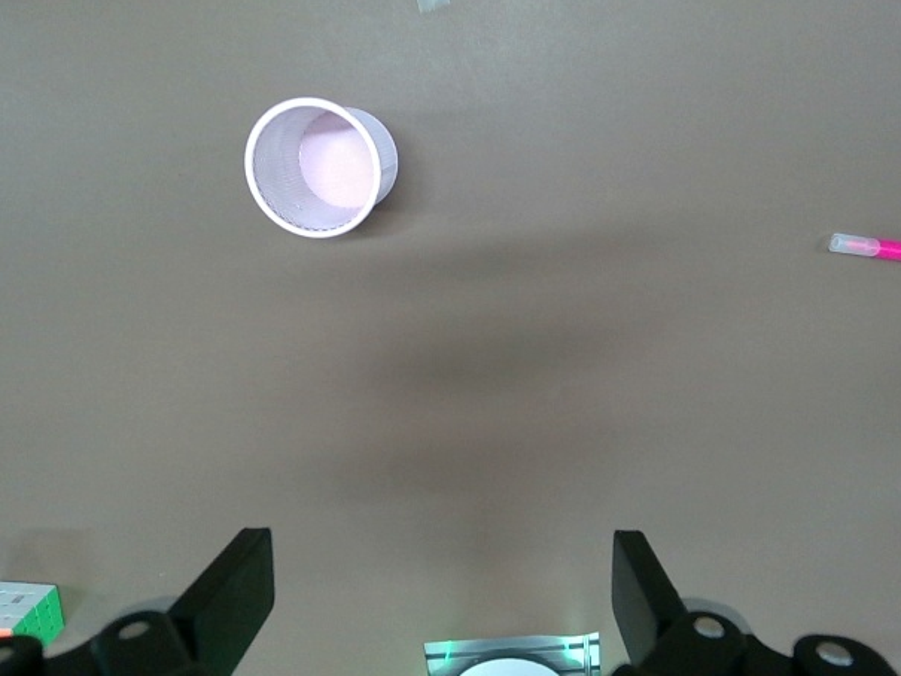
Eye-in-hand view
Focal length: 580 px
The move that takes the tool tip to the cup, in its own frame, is 4.8 in left, 6.8 in up and 12.5 in forward.
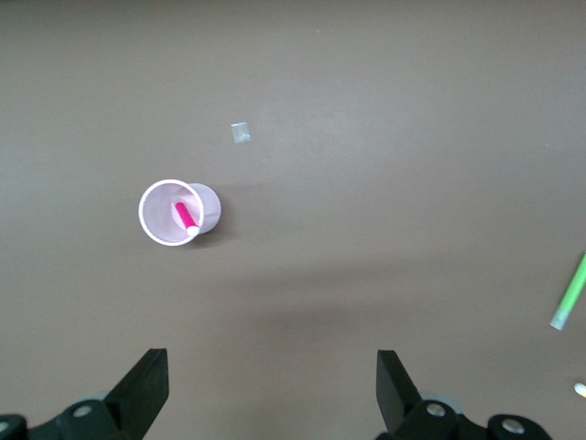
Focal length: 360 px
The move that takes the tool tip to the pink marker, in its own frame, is 5.1 in left, 1.1 in up and 12.4 in forward.
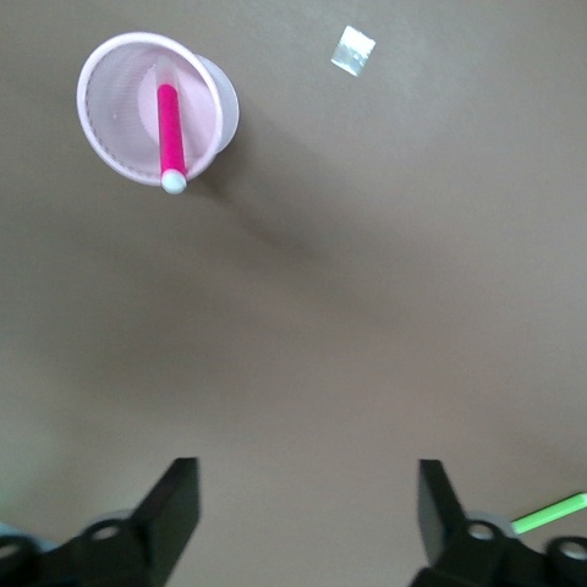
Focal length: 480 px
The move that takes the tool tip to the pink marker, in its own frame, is 4.1 in left, 6.3 in up and 6.8 in forward.
